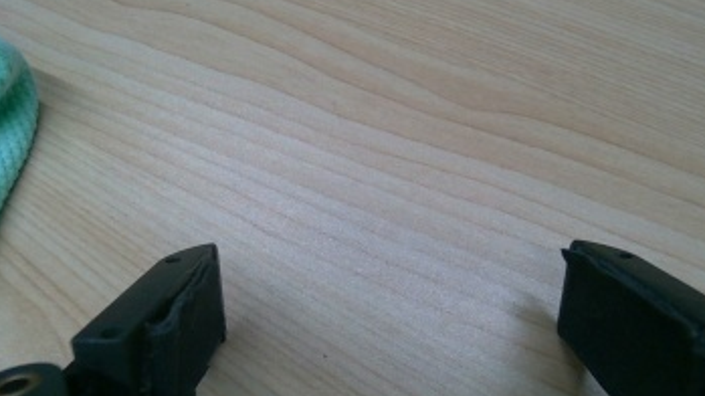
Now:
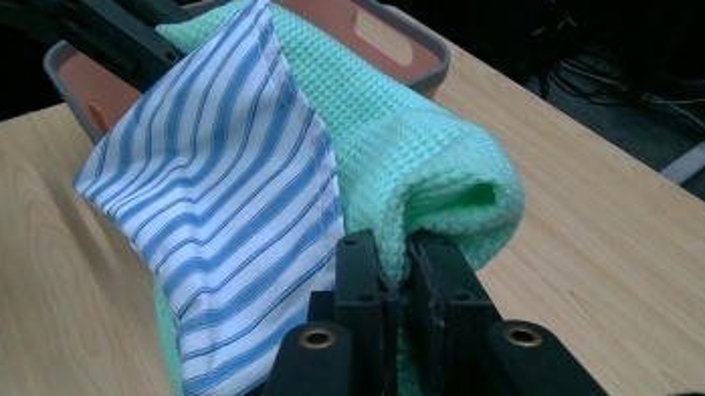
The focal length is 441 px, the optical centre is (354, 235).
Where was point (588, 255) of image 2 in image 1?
out of view
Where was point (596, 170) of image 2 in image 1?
out of view
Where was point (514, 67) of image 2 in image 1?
out of view
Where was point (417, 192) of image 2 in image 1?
moved
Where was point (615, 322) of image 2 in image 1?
out of view
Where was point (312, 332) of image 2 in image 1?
on the gripper
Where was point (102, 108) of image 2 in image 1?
out of view
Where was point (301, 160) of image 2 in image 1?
out of view
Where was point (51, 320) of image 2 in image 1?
out of view
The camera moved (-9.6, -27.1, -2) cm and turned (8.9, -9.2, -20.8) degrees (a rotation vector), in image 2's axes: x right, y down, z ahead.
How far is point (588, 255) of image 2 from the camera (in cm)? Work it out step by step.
Same point in image 1: out of view, so can't triangulate
Depth by eye: about 35.1 cm
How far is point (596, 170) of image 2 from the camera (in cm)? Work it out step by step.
Same point in image 1: out of view, so can't triangulate
Depth by eye: about 41.4 cm
